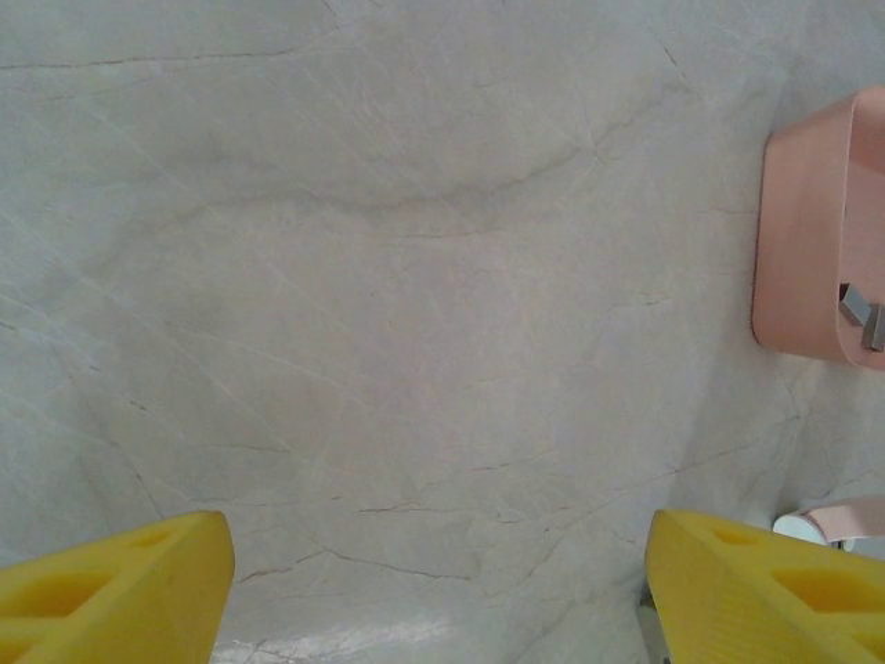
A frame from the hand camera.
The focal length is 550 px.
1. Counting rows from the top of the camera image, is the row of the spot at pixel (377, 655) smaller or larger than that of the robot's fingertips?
larger
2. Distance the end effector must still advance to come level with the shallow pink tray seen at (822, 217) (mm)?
173
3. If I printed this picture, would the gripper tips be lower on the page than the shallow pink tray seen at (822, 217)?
yes
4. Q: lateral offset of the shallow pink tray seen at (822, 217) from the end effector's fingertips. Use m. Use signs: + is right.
0.175
